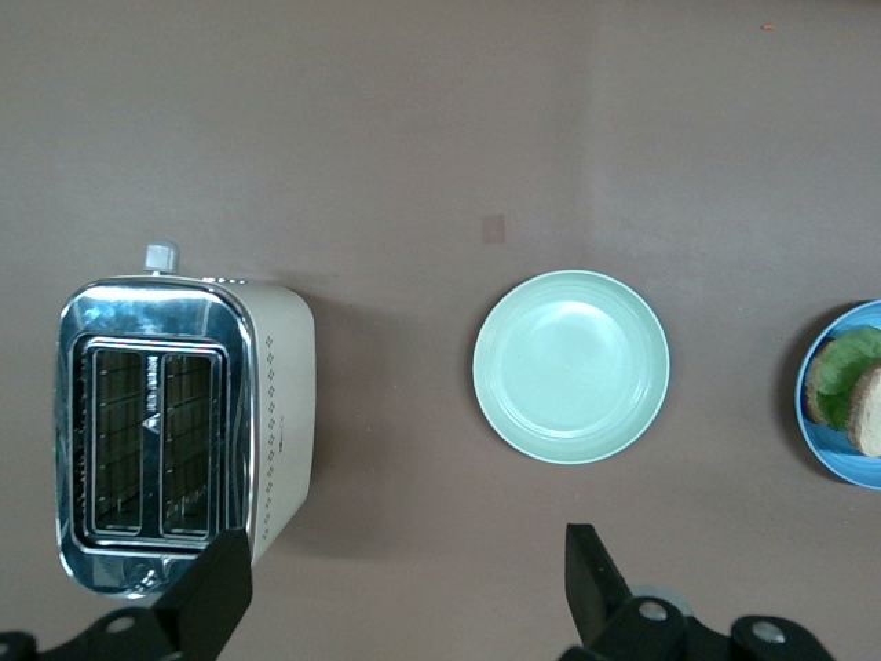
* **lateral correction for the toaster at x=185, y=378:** Left 19.7 cm.
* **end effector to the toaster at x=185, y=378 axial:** 26.0 cm.
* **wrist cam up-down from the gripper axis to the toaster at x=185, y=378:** Up 0.6 cm.
